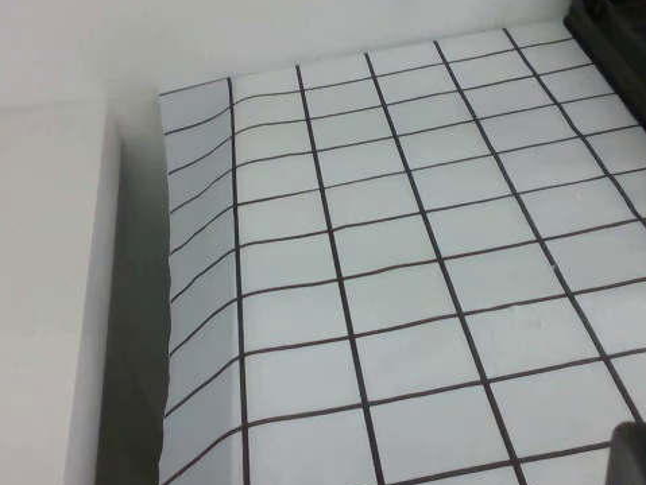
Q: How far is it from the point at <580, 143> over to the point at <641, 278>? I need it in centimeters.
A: 10.6
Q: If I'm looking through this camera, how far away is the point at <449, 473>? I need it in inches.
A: 11.2
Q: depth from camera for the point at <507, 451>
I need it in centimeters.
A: 28.9
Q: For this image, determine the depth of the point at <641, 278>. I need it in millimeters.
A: 344
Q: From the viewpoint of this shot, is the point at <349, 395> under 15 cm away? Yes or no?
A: No
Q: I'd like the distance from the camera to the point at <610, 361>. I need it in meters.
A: 0.313
